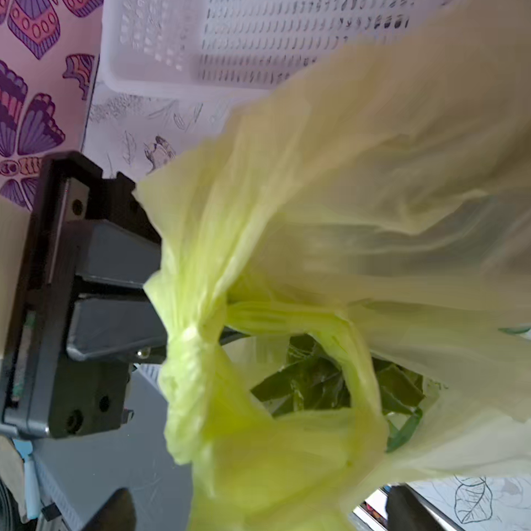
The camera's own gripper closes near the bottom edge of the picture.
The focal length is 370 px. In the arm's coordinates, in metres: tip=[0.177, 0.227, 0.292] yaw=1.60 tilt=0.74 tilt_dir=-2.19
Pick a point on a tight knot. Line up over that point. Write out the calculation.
Tight knot: pixel (192, 336)
Spot straight below the gripper: (261, 511)
Error right in the image ≈ -0.012 m
Error up in the image ≈ 0.042 m
Image right, in the arm's axes = (cos(yaw), sin(yaw)) = (cos(1.60), sin(1.60)) = (-0.029, 1.000)
Image up, in the arm's axes = (-sin(yaw), cos(yaw)) = (-1.000, -0.029)
Move = error right × image right + error up × image up = -0.012 × (-0.029, 1.000) + 0.042 × (-1.000, -0.029) = (-0.042, -0.013) m
New position = tip + move = (0.177, 0.227) + (-0.042, -0.013) = (0.135, 0.214) m
Distance to move = √((-0.042)² + (-0.013)²) = 0.044 m
Lined up before the move (within 0.02 m)? 0.044 ≥ 0.02, so no
